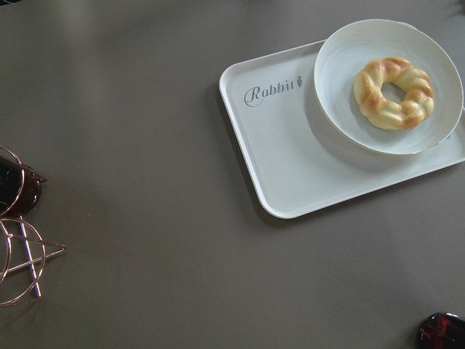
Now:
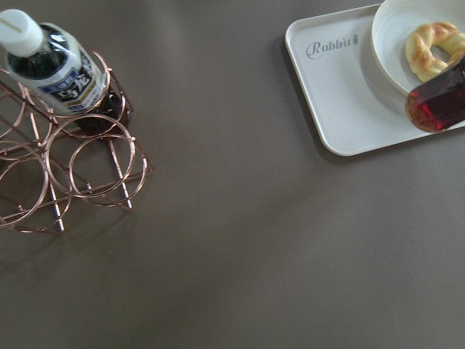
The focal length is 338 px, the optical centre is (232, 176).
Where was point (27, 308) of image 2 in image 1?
out of view
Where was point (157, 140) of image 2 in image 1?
[73, 212]
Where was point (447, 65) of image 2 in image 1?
[400, 106]
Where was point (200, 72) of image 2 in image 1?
[123, 128]
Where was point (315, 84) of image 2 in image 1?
[254, 135]
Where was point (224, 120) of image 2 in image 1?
[150, 183]
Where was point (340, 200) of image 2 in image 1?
[283, 270]
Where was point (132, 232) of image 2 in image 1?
[42, 324]
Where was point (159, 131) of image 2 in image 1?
[75, 201]
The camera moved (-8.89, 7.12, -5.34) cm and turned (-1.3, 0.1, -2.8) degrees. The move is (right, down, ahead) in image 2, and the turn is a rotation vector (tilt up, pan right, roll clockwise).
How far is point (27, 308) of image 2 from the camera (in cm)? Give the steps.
In image 1: out of view, so can't triangulate
Depth by eye ≈ 38.7 cm
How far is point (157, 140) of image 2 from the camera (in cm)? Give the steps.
In image 1: (73, 212)
Lens distortion: small
Without the rotation = (73, 212) rotated by (1.3, -0.1, 2.8) degrees = (71, 196)
Shift in x = 71 - 157 = -86 px
Pixels from centre = 71 - 232 = -161 px
Depth = (focal length × move right - pixels from centre × move ahead) / shift = (338 × (-8.89) - (-161) × (-5.34)) / (-86) = (-3004.82 - 859.74) / (-86) = -3864.56 / (-86) = 44.9 cm
